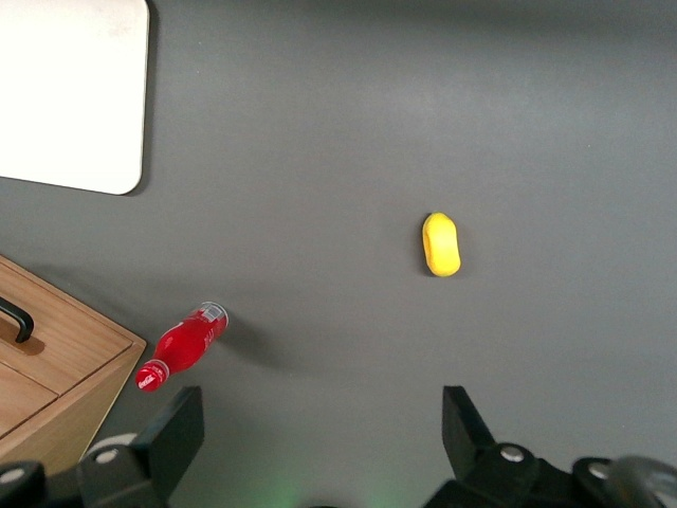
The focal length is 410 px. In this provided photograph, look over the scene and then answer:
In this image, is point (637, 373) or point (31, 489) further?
point (637, 373)

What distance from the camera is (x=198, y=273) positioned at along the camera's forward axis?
0.588 m

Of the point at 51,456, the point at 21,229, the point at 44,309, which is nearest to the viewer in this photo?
the point at 51,456

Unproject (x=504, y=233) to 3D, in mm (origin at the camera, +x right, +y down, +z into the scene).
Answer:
(222, -29, 563)

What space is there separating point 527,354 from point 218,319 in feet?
1.478

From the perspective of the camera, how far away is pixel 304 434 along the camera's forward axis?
638 mm

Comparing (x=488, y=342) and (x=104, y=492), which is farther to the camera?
(x=488, y=342)

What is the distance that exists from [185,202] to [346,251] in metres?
0.234

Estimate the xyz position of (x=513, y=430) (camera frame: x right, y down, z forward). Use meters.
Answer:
(0.263, 0.272, 0.626)

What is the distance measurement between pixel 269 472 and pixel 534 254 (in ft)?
1.741

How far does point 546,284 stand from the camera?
0.577 meters

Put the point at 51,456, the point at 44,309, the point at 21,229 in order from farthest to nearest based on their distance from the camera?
the point at 21,229 → the point at 44,309 → the point at 51,456

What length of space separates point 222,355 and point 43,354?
22.2cm

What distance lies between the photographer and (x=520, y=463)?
0.091 m

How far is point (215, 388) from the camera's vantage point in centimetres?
62.6

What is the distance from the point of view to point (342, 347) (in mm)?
605

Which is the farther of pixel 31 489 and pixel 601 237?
pixel 601 237

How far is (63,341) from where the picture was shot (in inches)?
20.20

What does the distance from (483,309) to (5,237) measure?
700mm

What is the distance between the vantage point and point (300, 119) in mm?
539

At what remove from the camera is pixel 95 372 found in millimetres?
502

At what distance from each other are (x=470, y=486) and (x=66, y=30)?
0.676 meters

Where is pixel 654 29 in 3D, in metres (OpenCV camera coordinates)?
(0.389, -0.283, 0.507)
